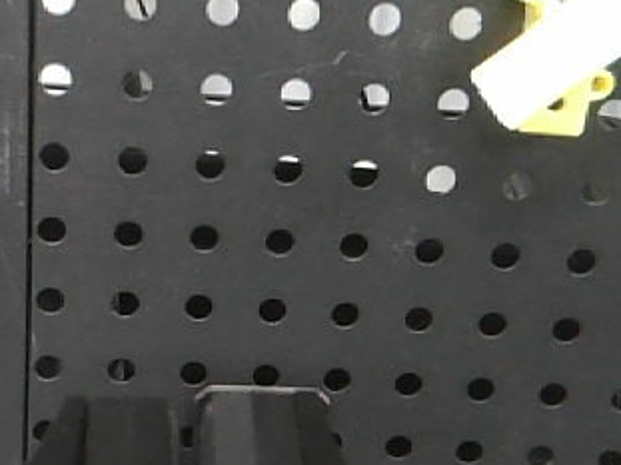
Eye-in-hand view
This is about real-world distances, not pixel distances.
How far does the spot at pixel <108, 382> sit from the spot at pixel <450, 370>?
~2.9 inches.

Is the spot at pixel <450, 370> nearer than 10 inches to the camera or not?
Yes.

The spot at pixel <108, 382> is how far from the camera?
~8.2 inches.

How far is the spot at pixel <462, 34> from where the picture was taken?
~7.6 inches.

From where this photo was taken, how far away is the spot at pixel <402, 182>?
~7.9 inches.

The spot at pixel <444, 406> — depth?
~8.7 inches.

